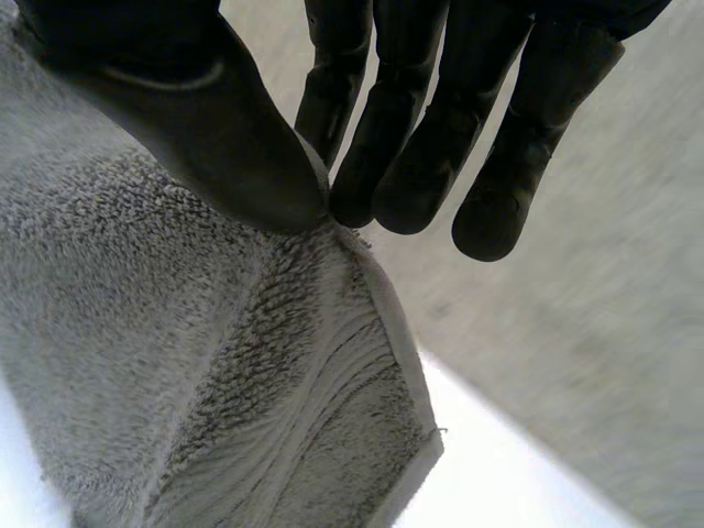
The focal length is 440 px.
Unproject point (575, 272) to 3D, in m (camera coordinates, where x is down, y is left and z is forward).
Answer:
(0.016, -0.297, 0.562)

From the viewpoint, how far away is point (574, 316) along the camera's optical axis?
22.41 inches

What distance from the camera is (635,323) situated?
53.5 centimetres

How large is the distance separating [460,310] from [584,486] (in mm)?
281

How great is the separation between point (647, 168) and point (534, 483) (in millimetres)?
407

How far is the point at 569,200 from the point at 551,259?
79mm

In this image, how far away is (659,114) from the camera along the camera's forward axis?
1.633ft

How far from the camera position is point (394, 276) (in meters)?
0.694

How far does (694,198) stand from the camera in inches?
19.32

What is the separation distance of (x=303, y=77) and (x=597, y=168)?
0.480m

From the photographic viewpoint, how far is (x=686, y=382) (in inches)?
20.31

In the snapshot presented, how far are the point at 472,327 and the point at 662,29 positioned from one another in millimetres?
429

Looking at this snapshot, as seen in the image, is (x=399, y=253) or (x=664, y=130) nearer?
(x=664, y=130)

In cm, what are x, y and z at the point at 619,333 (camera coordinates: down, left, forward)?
(9.3, -34.5, 54.5)

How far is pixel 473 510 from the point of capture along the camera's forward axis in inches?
18.21

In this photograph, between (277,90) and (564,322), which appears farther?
(277,90)

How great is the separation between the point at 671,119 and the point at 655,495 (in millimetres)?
466

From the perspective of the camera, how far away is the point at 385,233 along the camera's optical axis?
27.27 inches

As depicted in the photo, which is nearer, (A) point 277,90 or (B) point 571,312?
(B) point 571,312

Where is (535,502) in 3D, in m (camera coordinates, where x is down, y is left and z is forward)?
(0.285, -0.221, 0.506)

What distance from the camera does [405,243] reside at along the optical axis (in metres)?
0.678
